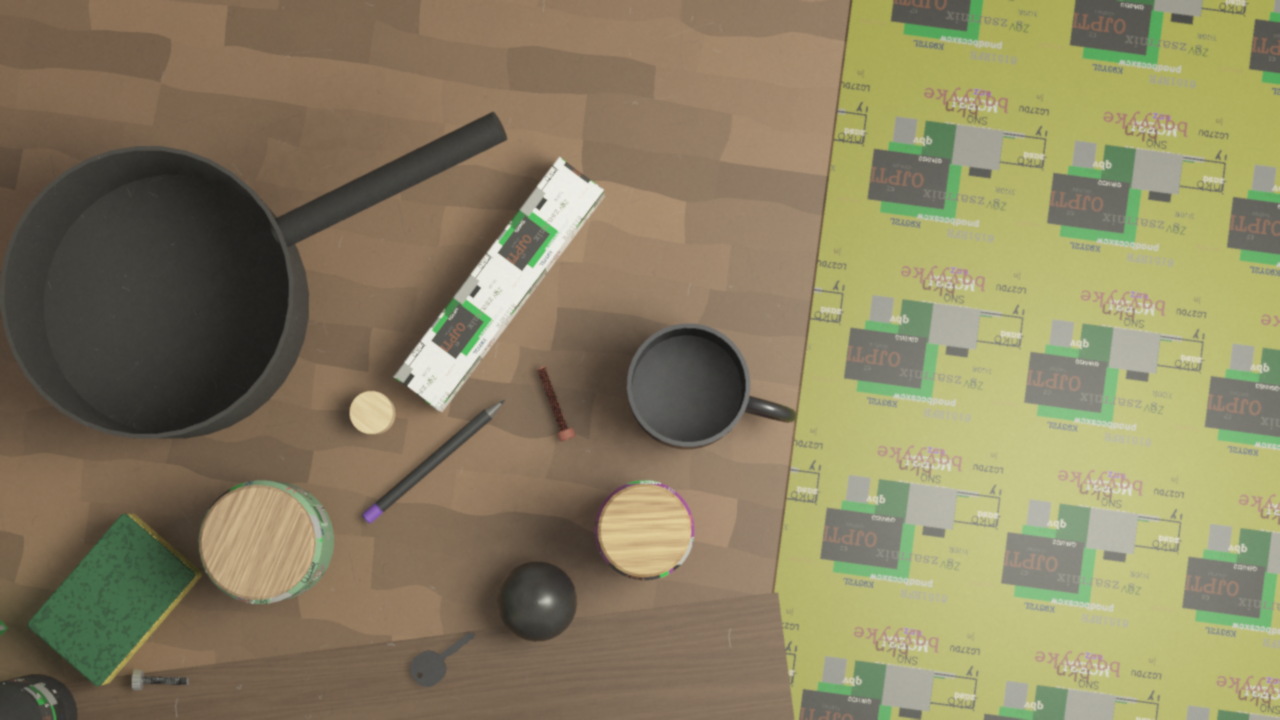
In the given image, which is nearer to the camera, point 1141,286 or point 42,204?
point 42,204

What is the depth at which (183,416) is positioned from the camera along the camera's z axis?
2003mm

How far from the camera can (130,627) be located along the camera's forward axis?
6.435 ft

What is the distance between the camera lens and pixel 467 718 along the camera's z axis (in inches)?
78.46

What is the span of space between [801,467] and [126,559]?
1113 mm

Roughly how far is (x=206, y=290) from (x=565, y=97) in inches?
11.57

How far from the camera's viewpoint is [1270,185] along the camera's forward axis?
2.957 metres

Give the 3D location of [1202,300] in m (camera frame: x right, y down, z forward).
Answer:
(0.595, -0.063, 2.951)

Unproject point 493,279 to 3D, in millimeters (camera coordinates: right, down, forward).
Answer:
(-103, -57, 1969)

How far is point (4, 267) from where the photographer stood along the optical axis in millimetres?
1897

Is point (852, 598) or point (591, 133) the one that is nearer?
point (591, 133)

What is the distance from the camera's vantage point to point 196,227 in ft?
6.595

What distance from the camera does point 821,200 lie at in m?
2.015

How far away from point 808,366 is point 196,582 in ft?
3.544

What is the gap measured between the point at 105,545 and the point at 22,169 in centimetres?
28.2

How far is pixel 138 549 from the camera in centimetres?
196.4

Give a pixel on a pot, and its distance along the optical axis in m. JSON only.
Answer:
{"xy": [177, 283], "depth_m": 2.008}

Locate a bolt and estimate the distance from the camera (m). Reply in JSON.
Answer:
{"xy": [142, 680], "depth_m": 1.986}

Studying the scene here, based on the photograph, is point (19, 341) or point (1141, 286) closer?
point (19, 341)
